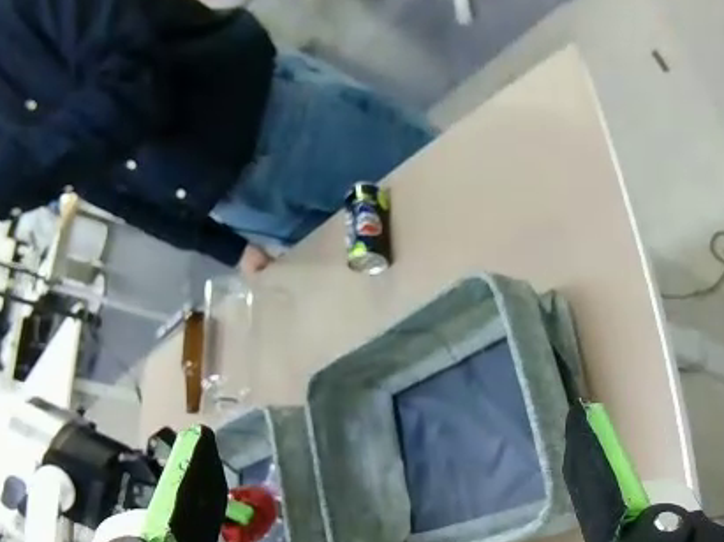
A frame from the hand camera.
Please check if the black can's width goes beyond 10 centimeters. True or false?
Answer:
False.
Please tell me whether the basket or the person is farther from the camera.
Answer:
The person.
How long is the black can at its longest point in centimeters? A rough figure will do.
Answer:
12 centimeters.
